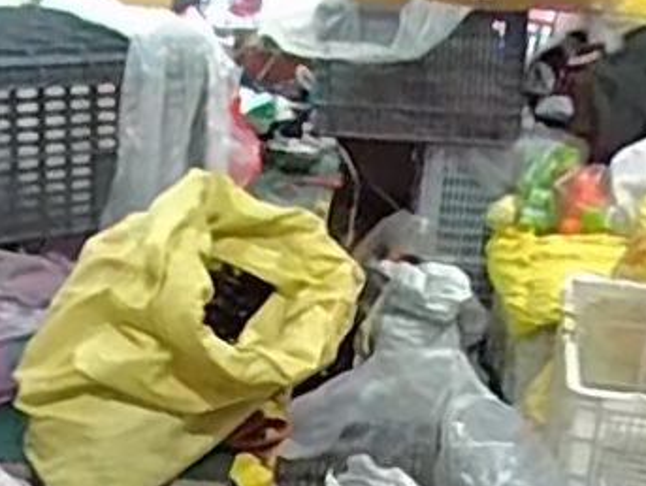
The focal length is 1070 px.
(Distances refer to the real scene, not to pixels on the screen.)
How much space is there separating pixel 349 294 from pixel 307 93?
3.208 feet

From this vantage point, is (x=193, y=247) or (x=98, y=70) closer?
(x=193, y=247)

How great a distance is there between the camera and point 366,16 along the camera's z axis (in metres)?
1.99

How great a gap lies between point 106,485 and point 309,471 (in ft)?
2.87

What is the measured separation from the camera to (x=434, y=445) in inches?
80.53

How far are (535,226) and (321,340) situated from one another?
1.39 meters

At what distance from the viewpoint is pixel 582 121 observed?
7.624 feet

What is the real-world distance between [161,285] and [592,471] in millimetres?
1035

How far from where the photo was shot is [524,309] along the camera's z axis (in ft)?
8.33

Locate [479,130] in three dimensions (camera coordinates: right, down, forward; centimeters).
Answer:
(33.8, -24.2, 231.1)

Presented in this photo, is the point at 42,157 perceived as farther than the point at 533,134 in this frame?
No

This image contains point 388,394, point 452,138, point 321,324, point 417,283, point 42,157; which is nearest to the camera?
point 321,324

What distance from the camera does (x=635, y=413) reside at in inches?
70.98

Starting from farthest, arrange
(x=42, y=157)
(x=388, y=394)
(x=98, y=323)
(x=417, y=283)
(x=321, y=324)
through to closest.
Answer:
(x=417, y=283), (x=388, y=394), (x=42, y=157), (x=321, y=324), (x=98, y=323)

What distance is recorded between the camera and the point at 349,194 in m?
2.58

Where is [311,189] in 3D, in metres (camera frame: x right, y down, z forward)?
(-0.023, -0.110, 2.190)

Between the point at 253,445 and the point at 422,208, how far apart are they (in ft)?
4.49

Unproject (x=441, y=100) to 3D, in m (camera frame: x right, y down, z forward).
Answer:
(0.234, -0.281, 2.110)

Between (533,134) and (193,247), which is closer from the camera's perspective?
(193,247)

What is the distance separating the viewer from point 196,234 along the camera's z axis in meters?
1.22

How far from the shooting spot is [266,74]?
220.7 centimetres

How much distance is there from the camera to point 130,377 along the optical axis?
1165 mm

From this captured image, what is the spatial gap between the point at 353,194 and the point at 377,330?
333 millimetres
